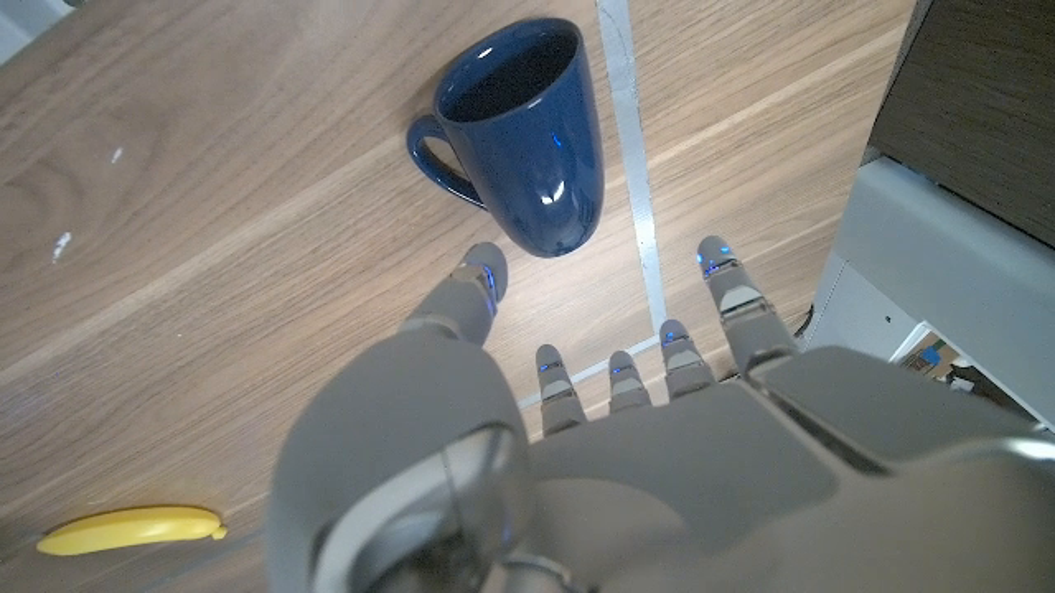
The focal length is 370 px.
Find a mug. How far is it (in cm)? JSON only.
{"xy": [528, 135], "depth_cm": 17.9}
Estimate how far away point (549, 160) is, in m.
0.19
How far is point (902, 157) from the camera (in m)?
1.46
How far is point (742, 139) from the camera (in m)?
0.31
